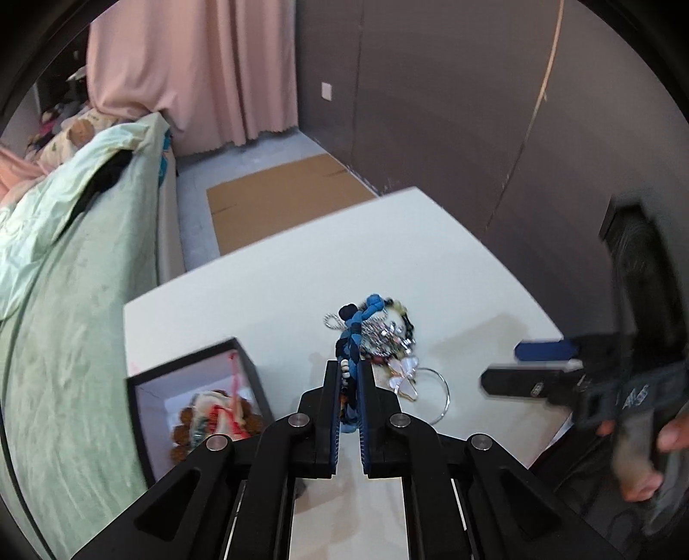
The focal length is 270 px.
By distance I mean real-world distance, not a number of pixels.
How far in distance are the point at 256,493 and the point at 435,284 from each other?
266mm

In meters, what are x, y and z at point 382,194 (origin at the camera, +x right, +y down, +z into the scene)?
(0.154, -0.446, 1.065)

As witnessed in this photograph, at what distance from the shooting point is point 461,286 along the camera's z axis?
0.903ft

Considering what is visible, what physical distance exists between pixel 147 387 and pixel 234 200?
1.11m

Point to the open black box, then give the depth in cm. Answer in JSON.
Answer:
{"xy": [197, 400], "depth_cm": 16.9}

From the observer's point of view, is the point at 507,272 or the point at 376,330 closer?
the point at 376,330

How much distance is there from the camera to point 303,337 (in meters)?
0.24

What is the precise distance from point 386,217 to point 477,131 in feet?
1.60

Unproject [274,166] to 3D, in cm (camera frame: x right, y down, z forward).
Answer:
(-38.2, -70.1, 123.8)

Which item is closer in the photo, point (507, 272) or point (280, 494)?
point (280, 494)

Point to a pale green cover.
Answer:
(64,280)

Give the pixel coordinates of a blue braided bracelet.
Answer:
(355, 327)

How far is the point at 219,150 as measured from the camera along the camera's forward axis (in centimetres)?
137.1

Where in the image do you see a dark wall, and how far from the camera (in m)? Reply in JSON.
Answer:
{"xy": [474, 107], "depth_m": 0.495}

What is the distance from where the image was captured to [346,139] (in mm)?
1102

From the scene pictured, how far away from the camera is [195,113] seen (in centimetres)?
100.3

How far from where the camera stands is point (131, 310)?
0.24m

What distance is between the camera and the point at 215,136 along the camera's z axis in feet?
3.99

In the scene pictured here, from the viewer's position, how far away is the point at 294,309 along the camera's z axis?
0.26 m

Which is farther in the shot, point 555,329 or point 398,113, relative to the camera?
point 398,113

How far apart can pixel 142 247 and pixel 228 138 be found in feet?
4.32

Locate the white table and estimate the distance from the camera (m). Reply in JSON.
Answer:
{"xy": [267, 280], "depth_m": 0.273}
